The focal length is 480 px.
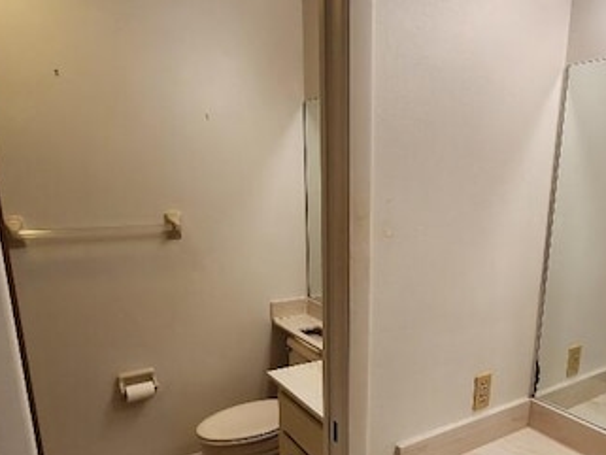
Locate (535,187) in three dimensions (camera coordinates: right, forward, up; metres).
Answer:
(0.68, 1.33, 0.11)

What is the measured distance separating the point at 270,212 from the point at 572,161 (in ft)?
5.54

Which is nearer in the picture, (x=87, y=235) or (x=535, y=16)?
(x=535, y=16)

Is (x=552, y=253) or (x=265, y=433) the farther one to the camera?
(x=265, y=433)

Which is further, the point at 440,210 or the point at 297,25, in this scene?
the point at 297,25

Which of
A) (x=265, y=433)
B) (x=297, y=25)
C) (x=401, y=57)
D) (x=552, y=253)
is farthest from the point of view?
(x=297, y=25)

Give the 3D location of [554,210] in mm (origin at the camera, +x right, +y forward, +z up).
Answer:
(762, 1356, 53)

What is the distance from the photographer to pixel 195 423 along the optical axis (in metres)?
2.59

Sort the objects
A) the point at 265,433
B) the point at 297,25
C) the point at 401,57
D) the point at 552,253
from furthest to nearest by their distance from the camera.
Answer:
the point at 297,25, the point at 265,433, the point at 552,253, the point at 401,57

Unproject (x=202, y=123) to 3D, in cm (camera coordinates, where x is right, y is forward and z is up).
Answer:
(-44, 256, 46)

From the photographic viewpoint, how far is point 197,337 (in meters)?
2.59

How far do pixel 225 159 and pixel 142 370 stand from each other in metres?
1.13

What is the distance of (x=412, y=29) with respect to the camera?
3.60 feet

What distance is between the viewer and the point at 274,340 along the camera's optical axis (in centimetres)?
278

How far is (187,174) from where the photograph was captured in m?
2.54

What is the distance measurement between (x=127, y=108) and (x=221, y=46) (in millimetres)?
535

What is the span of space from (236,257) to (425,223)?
165 cm

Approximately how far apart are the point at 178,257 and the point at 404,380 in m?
1.64

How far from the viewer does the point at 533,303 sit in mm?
1367

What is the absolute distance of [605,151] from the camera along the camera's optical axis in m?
1.35

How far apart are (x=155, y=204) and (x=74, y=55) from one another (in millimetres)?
642

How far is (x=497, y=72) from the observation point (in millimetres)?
1225

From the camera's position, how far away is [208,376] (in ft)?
8.61
